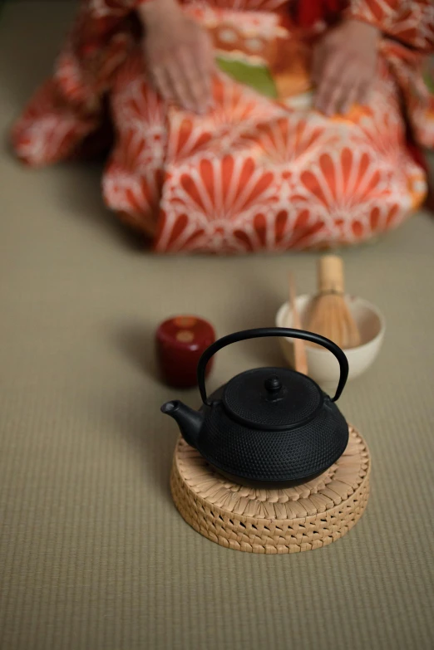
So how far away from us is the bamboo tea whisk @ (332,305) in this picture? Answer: Approximately 130cm.
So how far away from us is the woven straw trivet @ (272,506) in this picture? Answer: Approximately 106cm.
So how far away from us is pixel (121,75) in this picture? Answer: Approximately 161cm.
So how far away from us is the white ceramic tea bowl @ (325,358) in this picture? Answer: Approximately 123cm.
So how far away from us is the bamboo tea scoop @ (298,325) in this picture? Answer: Approximately 126cm.
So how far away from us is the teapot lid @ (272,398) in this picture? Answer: Approximately 106cm.
